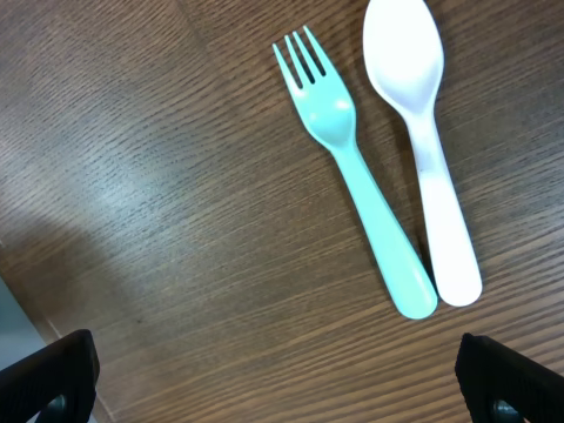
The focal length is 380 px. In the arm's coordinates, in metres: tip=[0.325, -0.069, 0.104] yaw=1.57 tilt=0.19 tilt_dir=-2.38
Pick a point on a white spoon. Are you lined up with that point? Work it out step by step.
White spoon: at (403, 53)
Where the gripper would land: (315, 213)
Error right in the image ≈ 0.037 m
Error up in the image ≈ 0.078 m
Image right, in the arm's axes = (cos(yaw), sin(yaw)) = (cos(1.57), sin(1.57)) = (0.001, 1.000)
Image up, in the arm's axes = (-sin(yaw), cos(yaw)) = (-1.000, 0.001)
Move = error right × image right + error up × image up = 0.037 × (0.001, 1.000) + 0.078 × (-1.000, 0.001) = (-0.078, 0.037) m
New position = tip + move = (0.325, -0.069) + (-0.078, 0.037) = (0.247, -0.032) m
Length of the move = √((-0.078)² + 0.037²) = 0.086 m
Lined up (within 0.02 m)? 0.086 ≥ 0.02, so no
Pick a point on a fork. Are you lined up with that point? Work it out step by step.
Fork: at (322, 100)
Where the gripper would land: (315, 213)
Error right in the image ≈ 0.002 m
Error up in the image ≈ 0.058 m
Image right, in the arm's axes = (cos(yaw), sin(yaw)) = (cos(1.57), sin(1.57)) = (0.001, 1.000)
Image up, in the arm's axes = (-sin(yaw), cos(yaw)) = (-1.000, 0.001)
Move = error right × image right + error up × image up = 0.002 × (0.001, 1.000) + 0.058 × (-1.000, 0.001) = (-0.058, 0.002) m
New position = tip + move = (0.325, -0.069) + (-0.058, 0.002) = (0.267, -0.067) m
Length of the move = √((-0.058)² + 0.002²) = 0.058 m
Lined up (within 0.02 m)? 0.058 ≥ 0.02, so no
